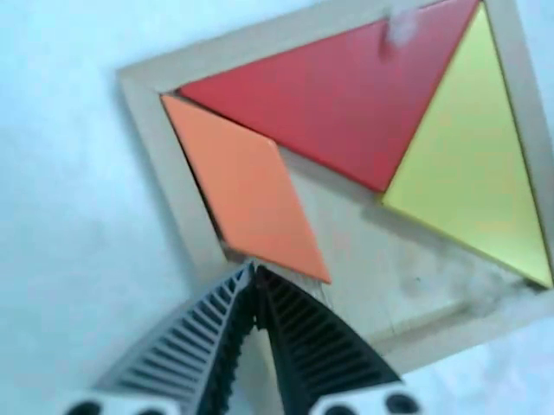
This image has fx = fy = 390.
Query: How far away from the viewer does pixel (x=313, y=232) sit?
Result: roughly 12.4 cm
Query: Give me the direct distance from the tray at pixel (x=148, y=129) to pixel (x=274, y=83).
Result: roughly 3.8 cm
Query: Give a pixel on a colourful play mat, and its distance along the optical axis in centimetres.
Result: not in frame
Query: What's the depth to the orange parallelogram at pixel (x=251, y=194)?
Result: roughly 11.7 cm
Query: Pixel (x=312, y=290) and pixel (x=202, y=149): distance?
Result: roughly 5.8 cm
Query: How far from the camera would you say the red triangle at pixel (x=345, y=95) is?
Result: roughly 11.6 cm
